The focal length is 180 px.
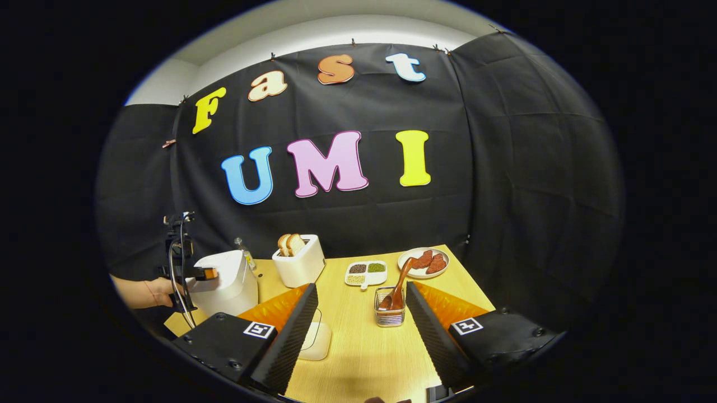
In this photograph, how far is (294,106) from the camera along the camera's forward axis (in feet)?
2.33

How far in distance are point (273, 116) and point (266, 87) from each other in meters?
0.25

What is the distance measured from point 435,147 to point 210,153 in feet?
3.93

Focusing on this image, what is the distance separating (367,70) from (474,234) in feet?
3.80

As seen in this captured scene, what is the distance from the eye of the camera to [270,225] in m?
0.86

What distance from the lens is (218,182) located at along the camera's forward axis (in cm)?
75.4

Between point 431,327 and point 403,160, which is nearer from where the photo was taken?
point 431,327

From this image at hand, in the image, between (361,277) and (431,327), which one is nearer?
(431,327)

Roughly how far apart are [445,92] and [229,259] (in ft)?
4.35

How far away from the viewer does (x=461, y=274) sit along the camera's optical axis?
50.5 centimetres

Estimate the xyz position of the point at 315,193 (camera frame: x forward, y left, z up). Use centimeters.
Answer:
(81.9, 20.3, 6.1)

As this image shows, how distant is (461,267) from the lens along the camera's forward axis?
21.38 inches

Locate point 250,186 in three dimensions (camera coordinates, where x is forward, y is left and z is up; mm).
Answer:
(805, 567, 112)

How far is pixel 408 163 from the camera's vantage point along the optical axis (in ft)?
2.58

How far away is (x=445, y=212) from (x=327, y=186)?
607 mm

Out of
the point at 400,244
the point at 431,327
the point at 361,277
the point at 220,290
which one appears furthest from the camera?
the point at 400,244

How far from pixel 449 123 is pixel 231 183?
3.902 feet

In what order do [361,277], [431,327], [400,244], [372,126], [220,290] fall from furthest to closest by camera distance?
[400,244], [372,126], [361,277], [220,290], [431,327]

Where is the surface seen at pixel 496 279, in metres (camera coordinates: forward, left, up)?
(0.670, -0.735, -0.448)

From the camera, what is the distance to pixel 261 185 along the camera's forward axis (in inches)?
31.70

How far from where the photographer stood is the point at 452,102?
699mm

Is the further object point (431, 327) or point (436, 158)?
point (436, 158)

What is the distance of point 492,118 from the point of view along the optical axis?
22.80 inches
